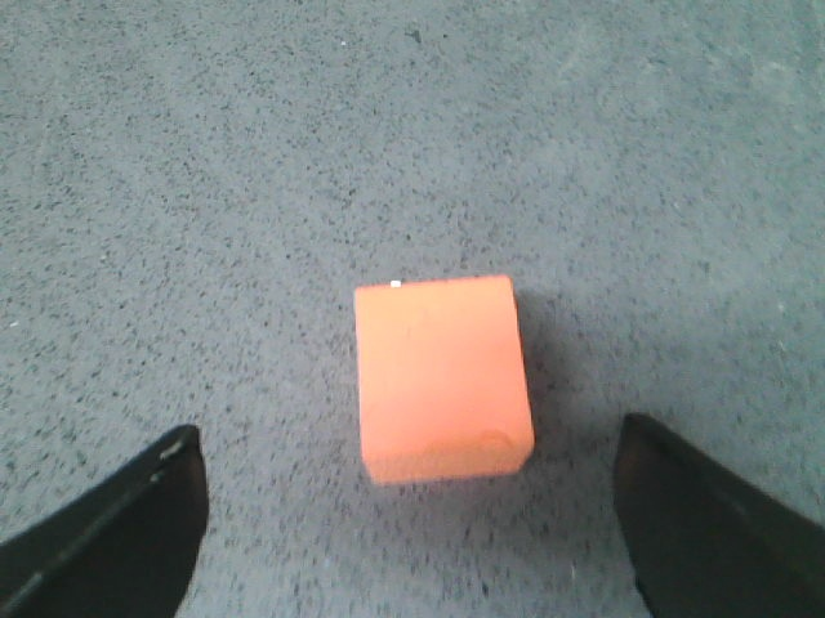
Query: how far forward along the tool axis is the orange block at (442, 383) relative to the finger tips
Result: 0.099m
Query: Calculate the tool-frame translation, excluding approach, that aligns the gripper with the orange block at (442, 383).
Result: Right: 0.008m, down: 0.036m
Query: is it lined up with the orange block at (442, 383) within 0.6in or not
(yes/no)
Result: No
